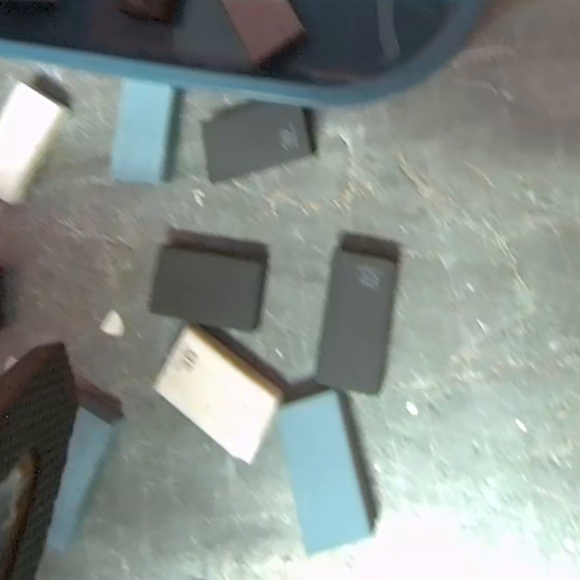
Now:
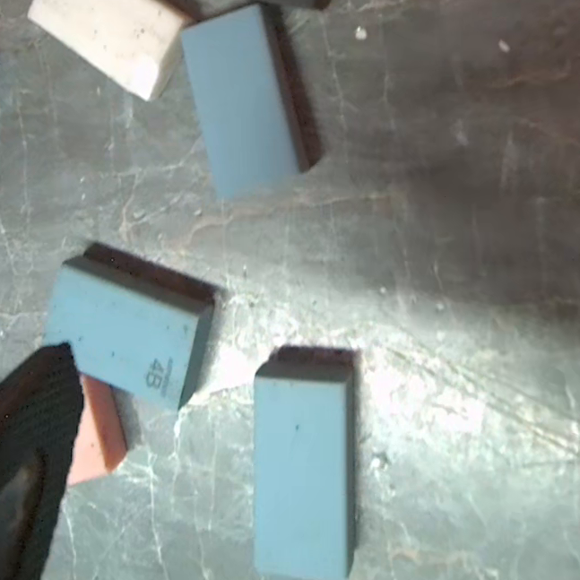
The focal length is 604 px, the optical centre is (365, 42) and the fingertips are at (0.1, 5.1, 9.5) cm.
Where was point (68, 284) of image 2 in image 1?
out of view
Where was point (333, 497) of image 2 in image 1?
out of view
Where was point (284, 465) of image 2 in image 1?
out of view
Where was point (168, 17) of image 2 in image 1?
[265, 396]
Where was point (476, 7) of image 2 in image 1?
[498, 391]
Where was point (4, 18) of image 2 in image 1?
[130, 379]
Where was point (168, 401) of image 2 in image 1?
out of view
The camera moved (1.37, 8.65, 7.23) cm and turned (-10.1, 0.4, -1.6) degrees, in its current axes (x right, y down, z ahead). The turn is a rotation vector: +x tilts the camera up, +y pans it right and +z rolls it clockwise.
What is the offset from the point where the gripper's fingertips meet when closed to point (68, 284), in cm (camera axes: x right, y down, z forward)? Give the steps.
In image 1: out of view, so can't triangulate
Depth by eye ≈ 16.8 cm
Right of the camera ≈ -8.3 cm
Down from the camera ≈ 6.3 cm
From the fingertips = (right, down, depth) − fingertips = (-8.3, 6.3, 16.8) − (0.1, 5.1, 9.5) = (-8.4, 1.2, 7.3) cm
Between the fingers? no
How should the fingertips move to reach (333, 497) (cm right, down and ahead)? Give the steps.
In image 1: out of view, so can't triangulate
Depth by eye ≈ 15.0 cm
Right of the camera ≈ -0.8 cm
Down from the camera ≈ 10.5 cm
From the fingertips = (right, down, depth) − fingertips = (-0.8, 10.5, 15.0) − (0.1, 5.1, 9.5) = (-0.9, 5.4, 5.5) cm
Between the fingers? no
